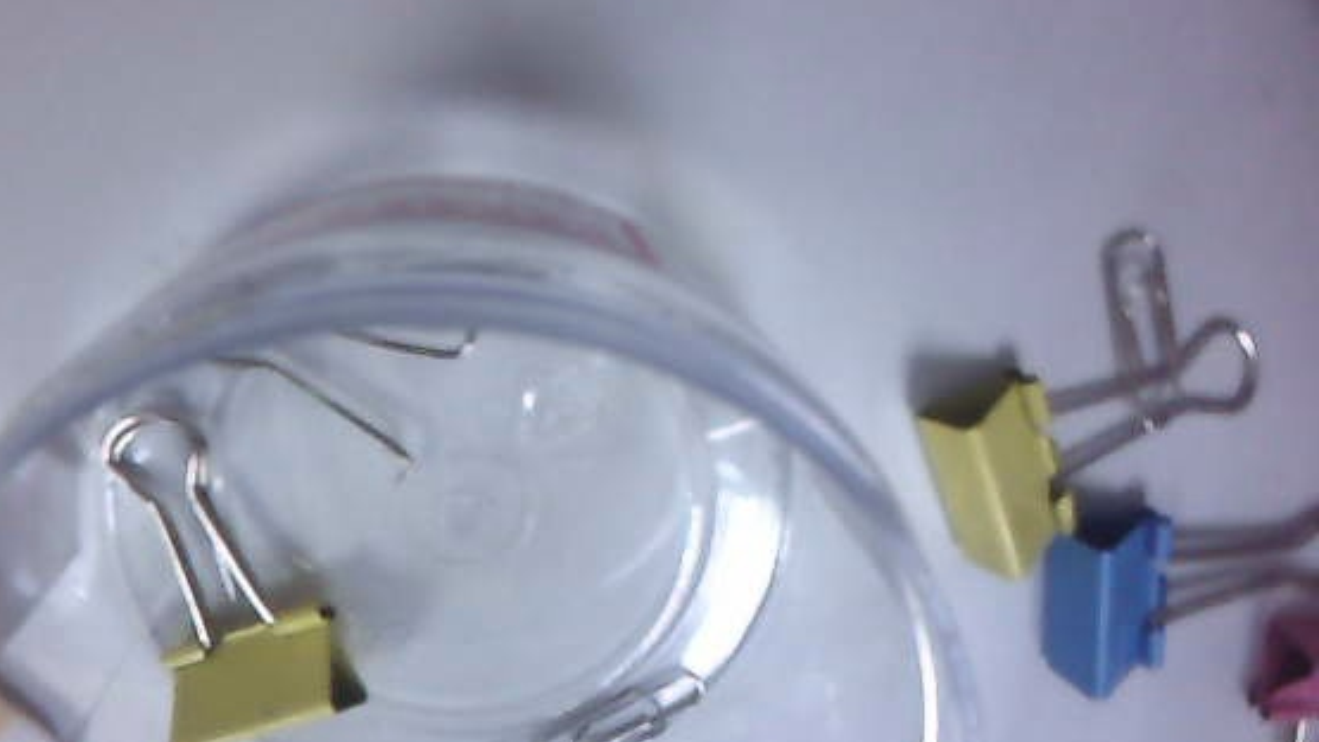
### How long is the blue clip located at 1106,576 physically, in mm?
I'd guess 27 mm.

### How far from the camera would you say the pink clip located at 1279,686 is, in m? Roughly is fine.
Its depth is about 0.17 m.

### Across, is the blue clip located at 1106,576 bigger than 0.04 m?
no

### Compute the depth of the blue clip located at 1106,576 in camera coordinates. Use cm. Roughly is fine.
The depth is 16 cm.

